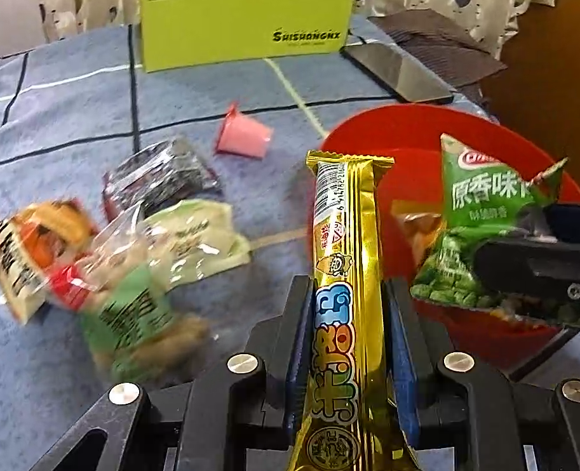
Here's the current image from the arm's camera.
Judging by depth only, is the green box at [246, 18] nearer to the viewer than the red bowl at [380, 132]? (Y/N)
N.
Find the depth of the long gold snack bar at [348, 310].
Around 10.8 cm.
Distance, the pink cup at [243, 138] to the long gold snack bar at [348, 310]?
Around 23.0 cm.
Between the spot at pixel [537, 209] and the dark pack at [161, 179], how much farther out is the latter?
Around 14.9 cm.
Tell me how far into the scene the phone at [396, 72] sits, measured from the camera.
Around 44.6 cm.
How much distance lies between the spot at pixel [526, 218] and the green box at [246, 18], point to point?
Around 40.5 cm.
